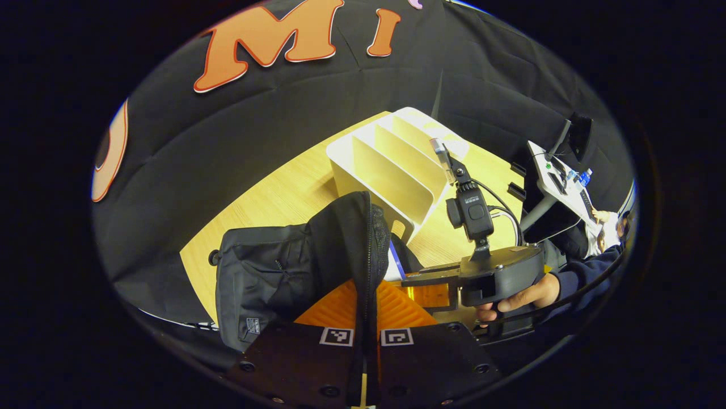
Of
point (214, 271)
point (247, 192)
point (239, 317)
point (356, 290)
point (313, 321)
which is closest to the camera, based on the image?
point (313, 321)

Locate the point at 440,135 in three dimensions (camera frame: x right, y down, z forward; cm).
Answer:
(23.0, -23.9, 45.3)

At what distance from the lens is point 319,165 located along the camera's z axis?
57.3cm

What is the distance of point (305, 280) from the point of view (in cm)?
29.9

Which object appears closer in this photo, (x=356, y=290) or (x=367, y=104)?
(x=356, y=290)

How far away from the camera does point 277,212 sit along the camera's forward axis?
474 millimetres

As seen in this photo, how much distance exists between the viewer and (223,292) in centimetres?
22.3

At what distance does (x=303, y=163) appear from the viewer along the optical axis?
58.0 cm

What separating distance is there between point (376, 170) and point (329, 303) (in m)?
0.357

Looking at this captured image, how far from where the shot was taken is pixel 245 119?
0.328 metres

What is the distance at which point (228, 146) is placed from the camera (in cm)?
35.0

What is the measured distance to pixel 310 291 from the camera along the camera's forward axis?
290 millimetres

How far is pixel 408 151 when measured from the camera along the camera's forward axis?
40.5cm

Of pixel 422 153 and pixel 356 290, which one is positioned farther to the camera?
pixel 422 153

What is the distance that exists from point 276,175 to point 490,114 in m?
1.148

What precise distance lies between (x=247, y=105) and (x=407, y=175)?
16.48 inches

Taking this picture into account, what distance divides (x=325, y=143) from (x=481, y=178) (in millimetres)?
585

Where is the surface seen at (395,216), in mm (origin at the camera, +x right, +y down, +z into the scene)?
(59, 17, 311)

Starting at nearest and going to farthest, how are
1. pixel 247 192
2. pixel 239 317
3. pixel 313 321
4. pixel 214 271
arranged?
1. pixel 313 321
2. pixel 239 317
3. pixel 214 271
4. pixel 247 192

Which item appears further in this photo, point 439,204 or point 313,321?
point 439,204

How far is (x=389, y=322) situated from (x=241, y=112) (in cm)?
49.8

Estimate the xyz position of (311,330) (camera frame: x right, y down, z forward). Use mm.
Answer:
(-23, 64, 63)

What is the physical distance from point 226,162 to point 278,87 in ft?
0.855
